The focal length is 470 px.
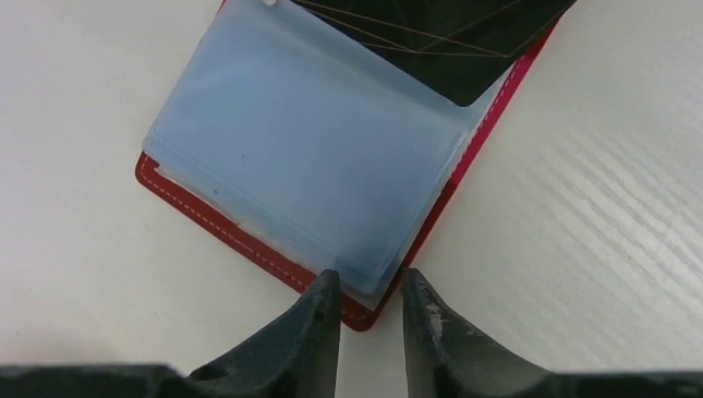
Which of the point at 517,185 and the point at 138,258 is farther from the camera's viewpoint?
the point at 138,258

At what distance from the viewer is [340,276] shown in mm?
149

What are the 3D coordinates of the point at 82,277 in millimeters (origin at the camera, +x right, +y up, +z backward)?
(-105, -31, -188)

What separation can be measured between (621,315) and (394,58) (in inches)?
3.89

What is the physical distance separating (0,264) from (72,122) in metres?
0.07

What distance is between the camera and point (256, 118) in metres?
0.16

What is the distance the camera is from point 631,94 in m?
0.14

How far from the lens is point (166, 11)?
18.1 cm

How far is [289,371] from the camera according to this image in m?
0.07

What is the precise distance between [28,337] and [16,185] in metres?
0.06

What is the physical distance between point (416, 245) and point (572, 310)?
5.1 centimetres

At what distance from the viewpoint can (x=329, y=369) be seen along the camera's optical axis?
11.7cm

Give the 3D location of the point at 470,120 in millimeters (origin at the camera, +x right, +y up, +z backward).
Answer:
(36, 23, -140)

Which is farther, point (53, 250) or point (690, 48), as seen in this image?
point (53, 250)

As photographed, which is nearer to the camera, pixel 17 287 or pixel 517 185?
pixel 517 185

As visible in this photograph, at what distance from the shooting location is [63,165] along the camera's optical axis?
192 mm

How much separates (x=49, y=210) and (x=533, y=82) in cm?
18.8

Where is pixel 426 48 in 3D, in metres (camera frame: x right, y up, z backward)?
(0.018, 0.036, -0.114)

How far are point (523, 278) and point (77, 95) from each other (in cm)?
18.0

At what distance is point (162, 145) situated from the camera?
0.557 feet

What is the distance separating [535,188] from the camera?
141 millimetres
